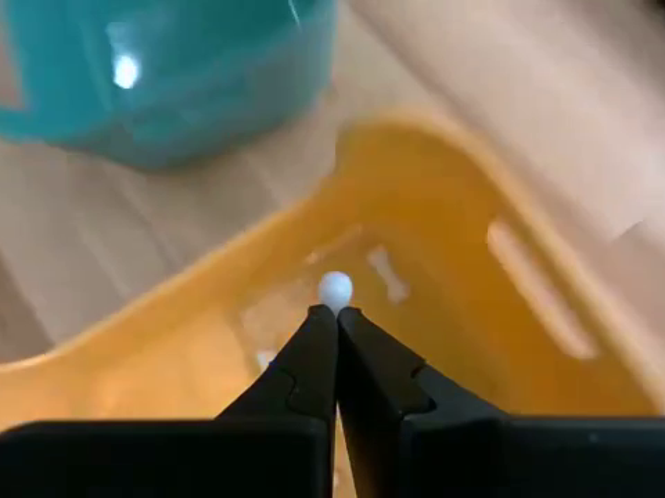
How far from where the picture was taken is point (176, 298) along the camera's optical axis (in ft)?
0.556

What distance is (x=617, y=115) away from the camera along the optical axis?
0.202 m

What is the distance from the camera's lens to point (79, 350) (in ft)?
0.544

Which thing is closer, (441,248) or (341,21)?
(441,248)

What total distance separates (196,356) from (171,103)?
0.111 meters

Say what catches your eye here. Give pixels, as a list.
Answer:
- small whitish trinket (333,289)

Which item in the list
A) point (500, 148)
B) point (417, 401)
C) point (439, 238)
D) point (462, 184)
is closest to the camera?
point (417, 401)

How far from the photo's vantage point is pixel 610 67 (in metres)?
0.205

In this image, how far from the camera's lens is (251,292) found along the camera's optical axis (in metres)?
0.199

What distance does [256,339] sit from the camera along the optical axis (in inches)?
7.83

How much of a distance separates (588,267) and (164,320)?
0.178 metres

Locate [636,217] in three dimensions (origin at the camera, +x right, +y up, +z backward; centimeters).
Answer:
(12.7, 1.3, -19.6)

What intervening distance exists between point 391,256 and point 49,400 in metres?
0.154

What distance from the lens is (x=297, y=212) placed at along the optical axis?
0.546 feet

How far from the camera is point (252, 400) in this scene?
6.1 centimetres

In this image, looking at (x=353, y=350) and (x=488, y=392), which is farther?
(x=488, y=392)

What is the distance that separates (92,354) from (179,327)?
37mm

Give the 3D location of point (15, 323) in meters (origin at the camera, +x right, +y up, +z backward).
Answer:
(-0.161, -0.038, -0.214)
